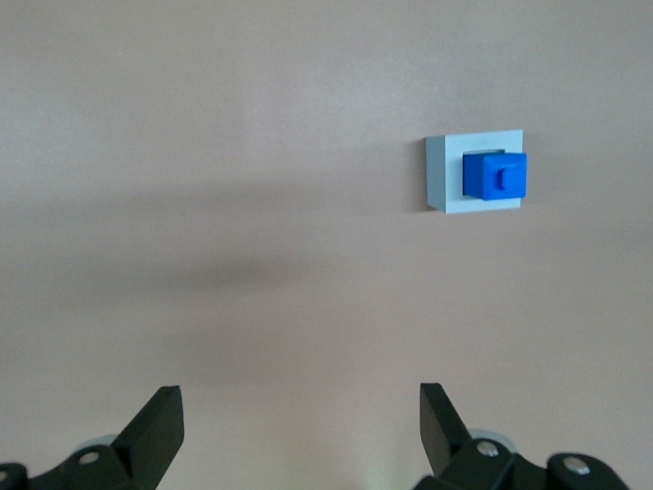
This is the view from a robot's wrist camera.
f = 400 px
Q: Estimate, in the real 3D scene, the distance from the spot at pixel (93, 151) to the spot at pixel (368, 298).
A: Approx. 417 mm.
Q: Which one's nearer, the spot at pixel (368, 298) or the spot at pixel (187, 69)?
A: The spot at pixel (187, 69).
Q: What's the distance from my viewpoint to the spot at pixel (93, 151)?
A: Approx. 515 mm.
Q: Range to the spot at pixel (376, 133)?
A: Approx. 525 mm.
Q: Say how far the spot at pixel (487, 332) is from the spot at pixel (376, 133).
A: Approx. 337 mm.
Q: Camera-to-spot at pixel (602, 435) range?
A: Approx. 655 mm.
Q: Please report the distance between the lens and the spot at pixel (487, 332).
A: Approx. 600 mm.
